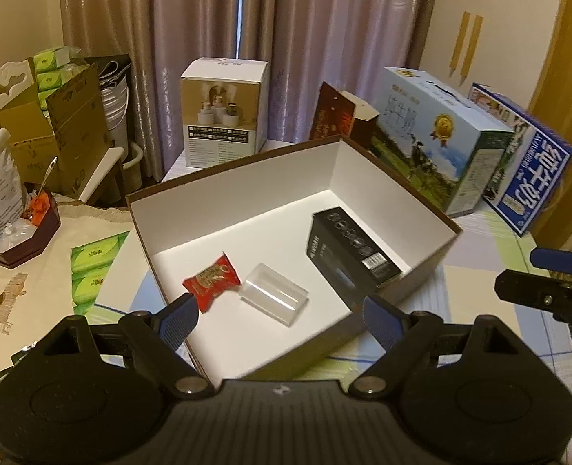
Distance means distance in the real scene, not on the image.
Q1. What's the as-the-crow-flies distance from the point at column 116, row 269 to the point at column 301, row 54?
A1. Roughly 47.4 in.

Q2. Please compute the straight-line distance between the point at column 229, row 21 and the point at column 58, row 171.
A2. I'd say 35.8 in.

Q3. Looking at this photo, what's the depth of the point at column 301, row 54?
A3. Its depth is about 46.6 in.

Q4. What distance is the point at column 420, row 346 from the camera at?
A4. Looks like 3.0 in.

